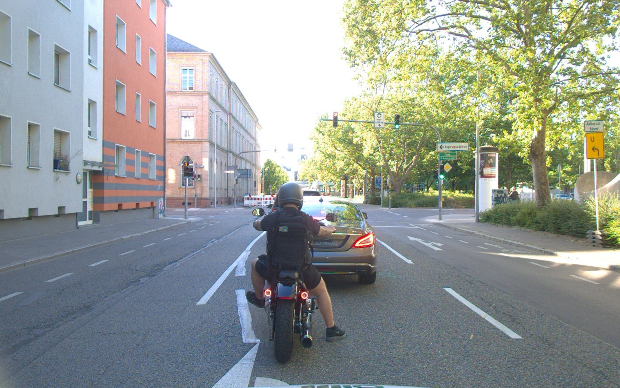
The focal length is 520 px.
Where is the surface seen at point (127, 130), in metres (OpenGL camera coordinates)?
(-8.87, 2.73, -24.64)

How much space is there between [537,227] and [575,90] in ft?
28.2

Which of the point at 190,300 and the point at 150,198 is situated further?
the point at 150,198

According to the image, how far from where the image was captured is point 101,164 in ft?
66.6

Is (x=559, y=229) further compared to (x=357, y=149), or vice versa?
(x=357, y=149)

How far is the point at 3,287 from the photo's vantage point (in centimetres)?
887

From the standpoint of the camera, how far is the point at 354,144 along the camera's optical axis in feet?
229

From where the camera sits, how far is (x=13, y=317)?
264 inches

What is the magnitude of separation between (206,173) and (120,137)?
958 inches

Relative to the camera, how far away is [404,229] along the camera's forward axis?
2286 cm

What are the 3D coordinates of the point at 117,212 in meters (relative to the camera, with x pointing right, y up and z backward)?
(-9.06, -0.95, -23.86)

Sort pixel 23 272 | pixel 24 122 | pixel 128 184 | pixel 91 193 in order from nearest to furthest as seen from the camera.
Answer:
pixel 23 272 < pixel 24 122 < pixel 91 193 < pixel 128 184

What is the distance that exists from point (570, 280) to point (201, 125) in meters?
42.1

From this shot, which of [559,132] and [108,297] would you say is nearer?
[108,297]

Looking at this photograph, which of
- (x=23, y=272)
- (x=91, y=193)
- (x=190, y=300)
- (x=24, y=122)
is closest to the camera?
(x=190, y=300)

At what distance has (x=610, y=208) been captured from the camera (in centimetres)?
1552

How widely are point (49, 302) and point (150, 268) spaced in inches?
130

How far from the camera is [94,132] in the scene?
21264mm

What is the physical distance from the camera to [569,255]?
13625mm

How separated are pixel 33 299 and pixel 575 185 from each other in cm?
1711

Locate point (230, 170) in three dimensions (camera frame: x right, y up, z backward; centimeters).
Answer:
(-986, 225, -6056)

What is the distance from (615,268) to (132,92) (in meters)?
21.7

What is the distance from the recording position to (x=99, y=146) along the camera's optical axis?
21449 mm
